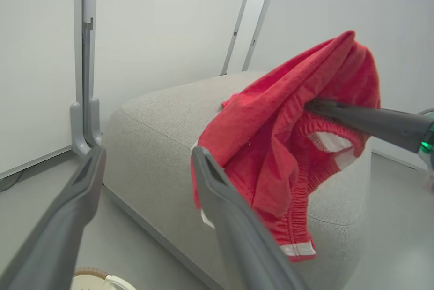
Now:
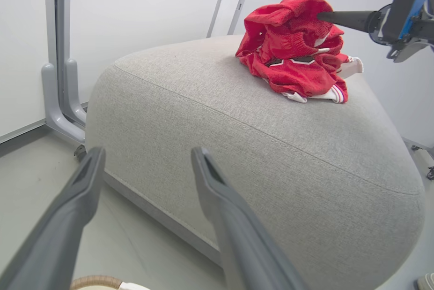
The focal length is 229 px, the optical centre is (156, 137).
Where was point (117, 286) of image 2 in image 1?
[104, 277]
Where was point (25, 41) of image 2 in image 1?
[58, 86]
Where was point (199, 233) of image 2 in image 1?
[180, 247]
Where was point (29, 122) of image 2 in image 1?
[59, 147]
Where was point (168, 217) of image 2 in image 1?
[158, 232]
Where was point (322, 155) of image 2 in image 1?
hidden
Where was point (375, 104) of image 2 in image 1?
hidden
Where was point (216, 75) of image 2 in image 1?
[195, 118]
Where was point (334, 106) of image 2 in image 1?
hidden
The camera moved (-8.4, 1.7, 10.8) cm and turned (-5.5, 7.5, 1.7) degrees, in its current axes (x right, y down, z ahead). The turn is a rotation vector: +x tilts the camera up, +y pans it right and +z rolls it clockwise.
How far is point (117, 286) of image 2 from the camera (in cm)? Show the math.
In image 1: (104, 277)
Lens distortion: small
Corrected for the turn = (104, 277) rotated by (5.5, -7.5, -1.7) degrees = (79, 255)
Shift in x = 79 - 117 = -38 px
Pixels from centre = 79 - 156 = -77 px
Depth = (focal length * move right - pixels from centre * move ahead) / shift = (229 * (-8.4) - (-77) * 10.8) / (-38) = (-1923.6 - (-831.6)) / (-38) = -1092 / (-38) = 28.7 cm
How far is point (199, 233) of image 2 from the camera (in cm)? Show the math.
In image 1: (180, 247)
Lens distortion: small
Corrected for the turn = (180, 247) rotated by (5.5, -7.5, -1.7) degrees = (152, 220)
Shift in x = 152 - 199 = -47 px
Pixels from centre = 152 - 156 = -4 px
Depth = (focal length * move right - pixels from centre * move ahead) / shift = (229 * (-8.4) - (-4) * 10.8) / (-47) = (-1923.6 - (-43.2)) / (-47) = -1880.4 / (-47) = 40.0 cm
